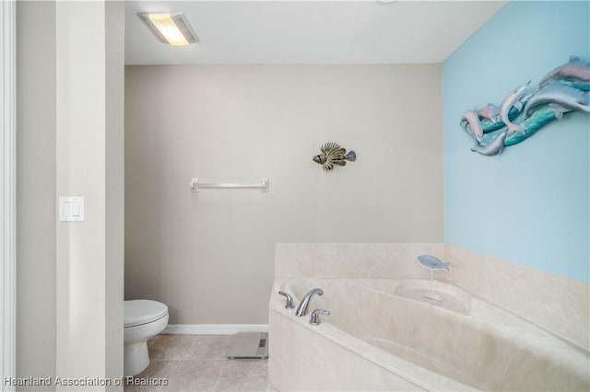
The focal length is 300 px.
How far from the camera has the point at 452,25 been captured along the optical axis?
2.03m

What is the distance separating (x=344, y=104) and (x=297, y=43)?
2.12ft

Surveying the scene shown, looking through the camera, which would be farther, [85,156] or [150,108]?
[150,108]

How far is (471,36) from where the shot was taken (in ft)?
7.03

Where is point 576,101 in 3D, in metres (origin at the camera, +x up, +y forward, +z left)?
(0.41, 1.30, -1.22)

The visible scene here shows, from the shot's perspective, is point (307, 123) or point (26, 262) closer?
point (26, 262)

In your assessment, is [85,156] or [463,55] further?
[463,55]

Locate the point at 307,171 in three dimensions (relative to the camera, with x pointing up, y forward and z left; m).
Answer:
(0.21, 2.61, -0.11)

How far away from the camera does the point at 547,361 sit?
138 centimetres

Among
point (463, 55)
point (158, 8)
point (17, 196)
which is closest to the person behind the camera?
point (17, 196)

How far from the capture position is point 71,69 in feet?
4.57

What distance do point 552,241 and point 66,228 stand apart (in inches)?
93.1

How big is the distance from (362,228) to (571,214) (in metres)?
1.41

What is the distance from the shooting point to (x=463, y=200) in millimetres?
2299

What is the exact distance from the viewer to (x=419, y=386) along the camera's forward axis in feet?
3.56

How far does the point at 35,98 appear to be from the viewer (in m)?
1.38

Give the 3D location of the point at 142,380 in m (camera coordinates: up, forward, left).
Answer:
(-1.20, 1.93, 0.99)

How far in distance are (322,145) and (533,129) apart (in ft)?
4.76

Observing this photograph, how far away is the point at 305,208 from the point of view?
2.61 meters

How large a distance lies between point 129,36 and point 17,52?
96 centimetres

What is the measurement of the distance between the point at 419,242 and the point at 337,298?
2.94ft

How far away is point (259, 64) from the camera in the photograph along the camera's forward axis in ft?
8.59

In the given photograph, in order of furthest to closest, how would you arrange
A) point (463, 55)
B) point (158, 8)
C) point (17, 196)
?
1. point (463, 55)
2. point (158, 8)
3. point (17, 196)
